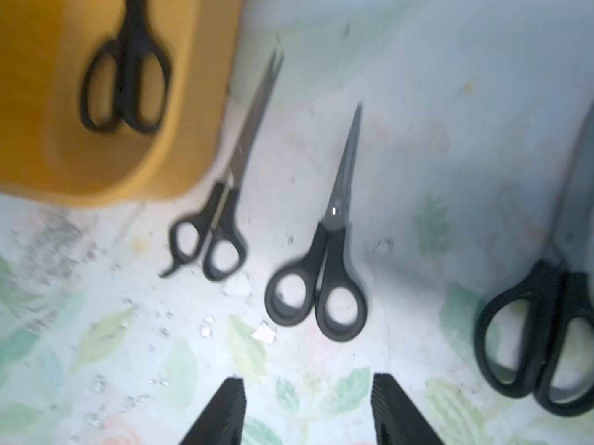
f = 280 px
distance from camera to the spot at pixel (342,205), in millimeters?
187 millimeters.
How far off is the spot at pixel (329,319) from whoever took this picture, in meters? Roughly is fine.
0.18 meters.
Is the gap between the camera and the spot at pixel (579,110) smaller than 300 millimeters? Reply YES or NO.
YES.
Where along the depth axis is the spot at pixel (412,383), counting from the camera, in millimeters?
173 millimeters.
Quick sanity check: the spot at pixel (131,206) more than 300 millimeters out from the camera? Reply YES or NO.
NO.
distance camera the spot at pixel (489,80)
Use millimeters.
177 millimeters.
